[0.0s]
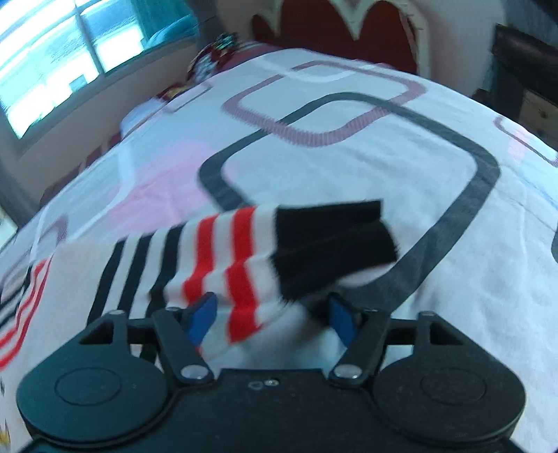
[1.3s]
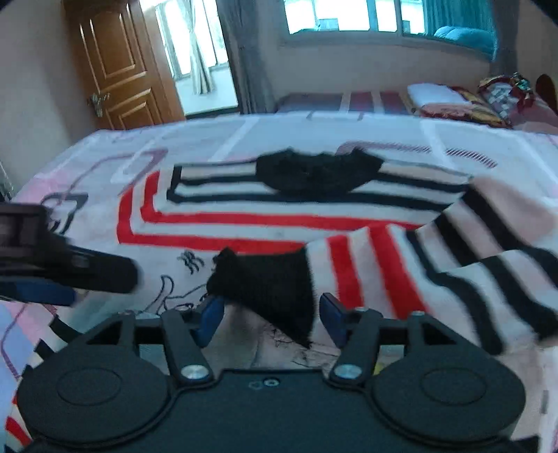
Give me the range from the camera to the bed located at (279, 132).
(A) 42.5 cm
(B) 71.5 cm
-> A
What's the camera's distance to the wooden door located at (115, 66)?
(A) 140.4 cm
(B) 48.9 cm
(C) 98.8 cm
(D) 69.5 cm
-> A
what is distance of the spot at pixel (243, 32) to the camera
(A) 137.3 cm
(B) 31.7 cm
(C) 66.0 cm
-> A
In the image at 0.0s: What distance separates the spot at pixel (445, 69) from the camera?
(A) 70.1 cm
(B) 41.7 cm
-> A
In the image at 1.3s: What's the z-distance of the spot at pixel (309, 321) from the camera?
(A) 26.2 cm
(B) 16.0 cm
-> B
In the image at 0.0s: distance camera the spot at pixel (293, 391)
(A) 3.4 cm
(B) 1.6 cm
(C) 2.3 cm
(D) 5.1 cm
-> D
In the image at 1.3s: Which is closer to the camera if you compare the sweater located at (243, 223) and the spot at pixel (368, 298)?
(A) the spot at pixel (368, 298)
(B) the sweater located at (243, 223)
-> A
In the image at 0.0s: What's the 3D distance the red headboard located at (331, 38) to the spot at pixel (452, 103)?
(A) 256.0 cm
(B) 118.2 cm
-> B
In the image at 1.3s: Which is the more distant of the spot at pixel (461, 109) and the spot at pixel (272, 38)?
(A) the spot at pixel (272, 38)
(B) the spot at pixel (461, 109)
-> A
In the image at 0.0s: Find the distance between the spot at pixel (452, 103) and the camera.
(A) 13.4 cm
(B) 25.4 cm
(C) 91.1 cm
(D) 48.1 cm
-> B
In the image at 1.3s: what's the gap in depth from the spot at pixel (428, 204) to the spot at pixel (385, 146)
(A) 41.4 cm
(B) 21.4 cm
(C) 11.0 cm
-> C
